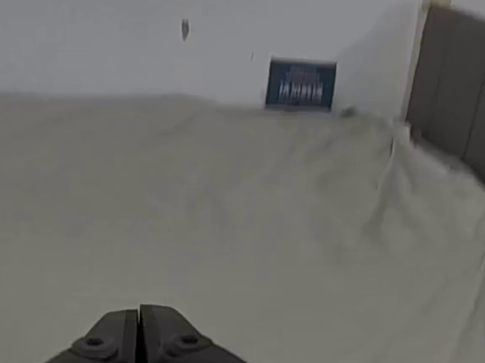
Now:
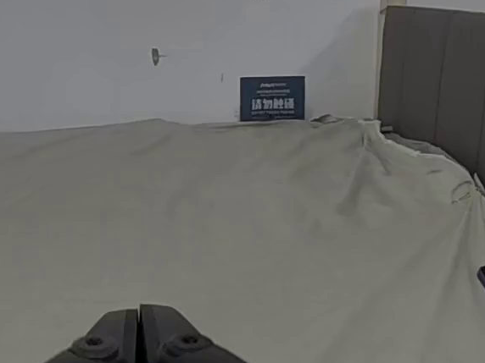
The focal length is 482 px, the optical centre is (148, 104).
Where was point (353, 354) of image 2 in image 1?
out of view
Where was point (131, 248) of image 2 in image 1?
[149, 254]
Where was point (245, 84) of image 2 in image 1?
[275, 67]
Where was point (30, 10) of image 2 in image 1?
out of view
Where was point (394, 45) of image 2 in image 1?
[434, 47]
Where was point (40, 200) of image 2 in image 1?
[56, 186]
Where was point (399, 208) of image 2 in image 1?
[423, 234]
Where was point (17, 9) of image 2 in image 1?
out of view
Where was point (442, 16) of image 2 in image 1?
out of view
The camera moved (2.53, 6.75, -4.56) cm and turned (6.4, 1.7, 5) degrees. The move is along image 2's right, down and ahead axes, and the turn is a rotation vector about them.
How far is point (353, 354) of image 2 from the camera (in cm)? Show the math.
In image 1: out of view, so can't triangulate
Depth by eye ≈ 39.3 cm
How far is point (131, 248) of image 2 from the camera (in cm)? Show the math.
In image 1: (149, 254)
Lens distortion: small
Without the rotation = (149, 254) rotated by (-6.4, -1.7, -5) degrees = (150, 315)
Disparity in y = 315 − 248 = 67 px
Pixels from centre = 315 − 104 = 211 px
Depth = (focal length × move down − pixels from centre × move ahead) ÷ disparity = (482 × 6.75 − 211 × (-4.56)) ÷ 67 = (3253.5 − (-962.16)) ÷ 67 = 4215.66 ÷ 67 = 62.9 cm
